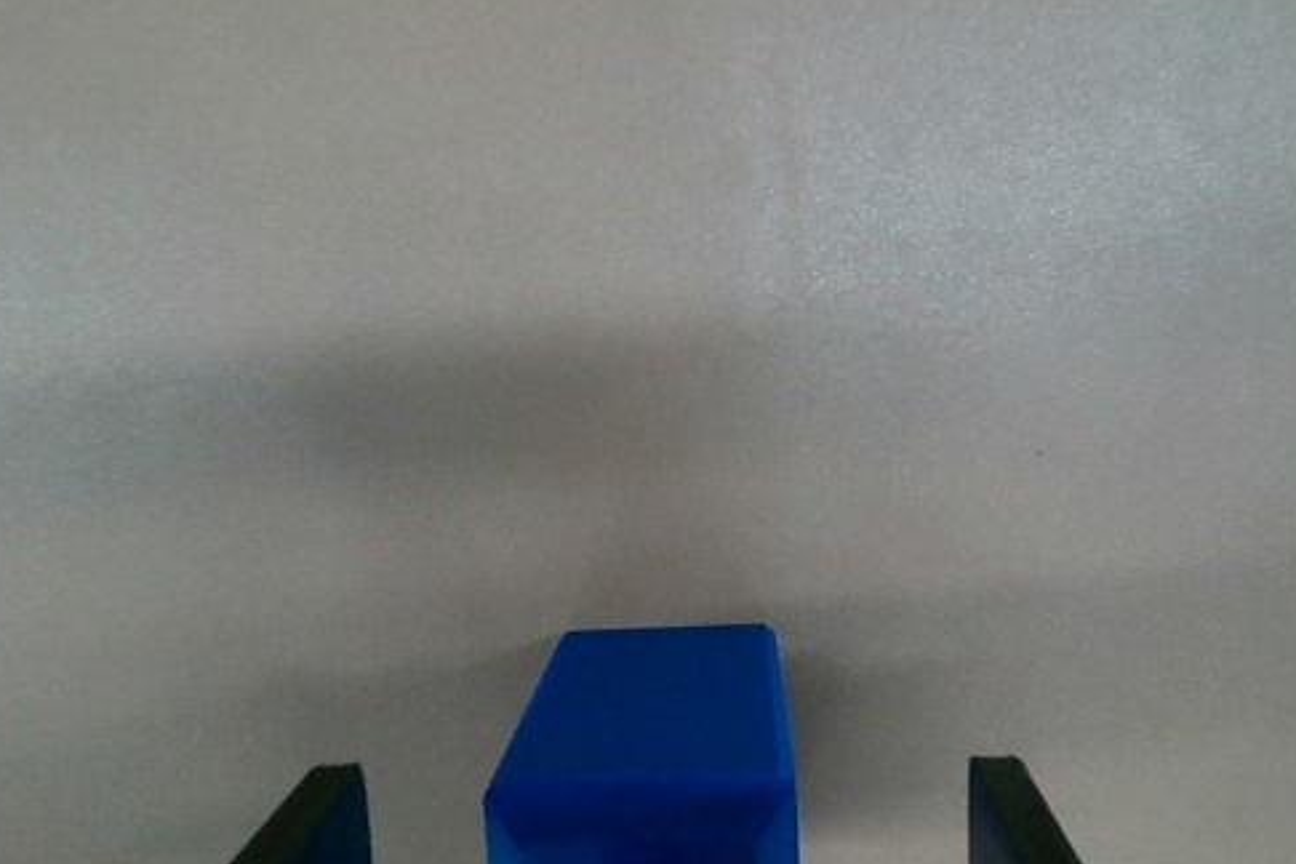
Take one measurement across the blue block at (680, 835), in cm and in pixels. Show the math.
True size ≈ 4.5 cm
Edges: (488, 844), (797, 830)
Size in pixels = √((797 - 488)² + (844 - 830)²) = 309 px
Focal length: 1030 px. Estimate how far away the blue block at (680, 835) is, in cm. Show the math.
Depth = focal length · true size / size in pixels = 1030 · 4.5 / 309 = 15.0 cm
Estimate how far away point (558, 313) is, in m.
0.208
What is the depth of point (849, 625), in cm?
21.6
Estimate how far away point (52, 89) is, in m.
0.201
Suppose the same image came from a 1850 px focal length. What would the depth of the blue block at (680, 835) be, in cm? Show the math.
Depth = focal length · true size / size in pixels = 1850 · 4.5 / 309 = 26.9 cm
